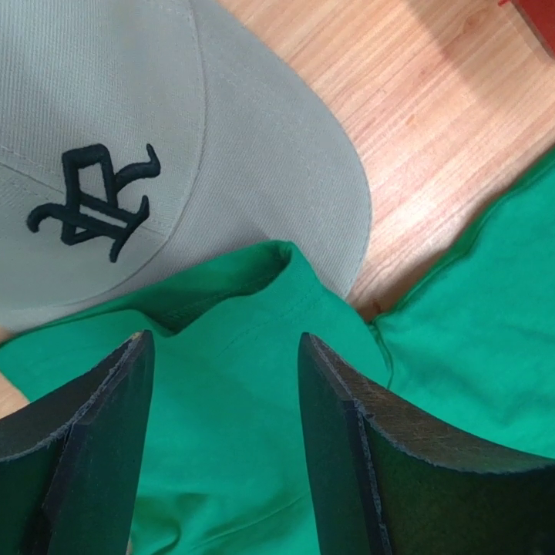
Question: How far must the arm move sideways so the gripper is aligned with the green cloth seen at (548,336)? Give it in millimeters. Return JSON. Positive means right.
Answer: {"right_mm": 159}

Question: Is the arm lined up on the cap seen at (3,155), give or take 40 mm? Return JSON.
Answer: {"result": false}

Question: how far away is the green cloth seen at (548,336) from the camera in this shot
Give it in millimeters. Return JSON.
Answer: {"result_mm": 246}

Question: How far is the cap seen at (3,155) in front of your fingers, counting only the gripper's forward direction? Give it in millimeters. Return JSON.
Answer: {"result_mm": 32}

